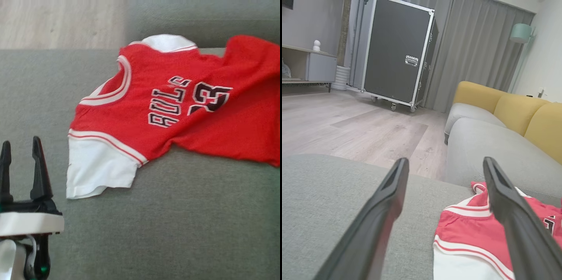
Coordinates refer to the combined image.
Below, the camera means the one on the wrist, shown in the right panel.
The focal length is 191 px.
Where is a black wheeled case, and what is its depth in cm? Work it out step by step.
Pixel: (398, 54)
Opposite edges: (368, 49), (422, 61)
Size in pixels = √((422 − 368)² + (61 − 49)²) = 55 px
Real size ≈ 68.9 cm
Depth = focal length × real size / size in pixels = 191 × 68.9 / 55 = 239.3 cm
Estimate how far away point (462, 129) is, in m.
1.208
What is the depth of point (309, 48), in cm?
237.6
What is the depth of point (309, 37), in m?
2.318
